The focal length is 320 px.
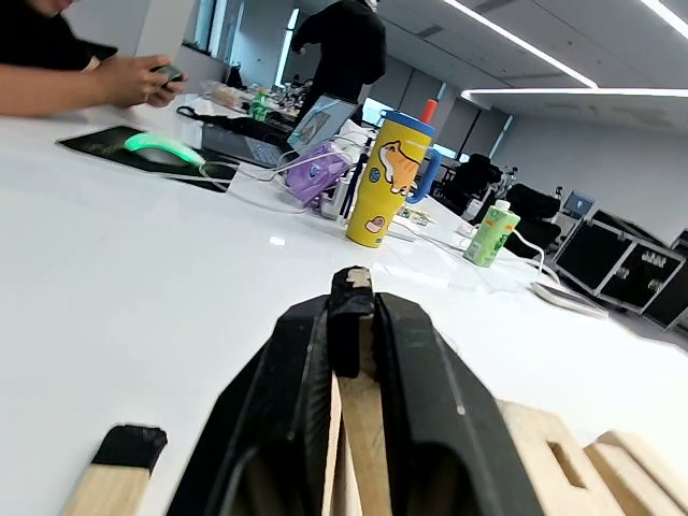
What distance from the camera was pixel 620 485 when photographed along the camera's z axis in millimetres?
231

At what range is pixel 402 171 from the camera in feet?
1.690

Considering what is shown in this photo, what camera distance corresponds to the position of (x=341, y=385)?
9.1cm

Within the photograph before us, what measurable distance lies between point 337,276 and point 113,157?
563 millimetres

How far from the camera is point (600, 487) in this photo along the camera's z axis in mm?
211

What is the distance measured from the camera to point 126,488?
0.134 metres

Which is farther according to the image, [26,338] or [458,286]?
[458,286]

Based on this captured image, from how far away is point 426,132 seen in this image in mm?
493

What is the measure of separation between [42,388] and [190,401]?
7.1cm

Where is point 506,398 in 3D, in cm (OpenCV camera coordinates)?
(14.8, 11.1, 30.9)

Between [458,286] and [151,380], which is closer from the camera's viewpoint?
[151,380]

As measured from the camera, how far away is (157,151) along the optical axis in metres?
0.560

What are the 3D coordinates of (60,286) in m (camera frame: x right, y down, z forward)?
(-0.205, 0.004, 0.230)

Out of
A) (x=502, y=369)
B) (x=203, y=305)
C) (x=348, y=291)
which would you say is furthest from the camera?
(x=502, y=369)

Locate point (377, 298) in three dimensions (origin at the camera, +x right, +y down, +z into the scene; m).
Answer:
(0.008, 0.005, 0.091)

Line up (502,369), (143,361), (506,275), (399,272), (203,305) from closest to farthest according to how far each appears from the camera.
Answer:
(143,361)
(203,305)
(502,369)
(399,272)
(506,275)

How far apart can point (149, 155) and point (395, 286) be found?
18.38 inches

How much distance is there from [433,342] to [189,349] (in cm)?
20.1

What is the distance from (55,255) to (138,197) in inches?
7.09

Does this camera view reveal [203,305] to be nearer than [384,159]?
Yes

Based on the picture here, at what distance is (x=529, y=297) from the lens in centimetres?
64.0

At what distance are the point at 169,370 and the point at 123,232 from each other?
0.640ft

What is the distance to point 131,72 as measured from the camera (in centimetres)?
60.9
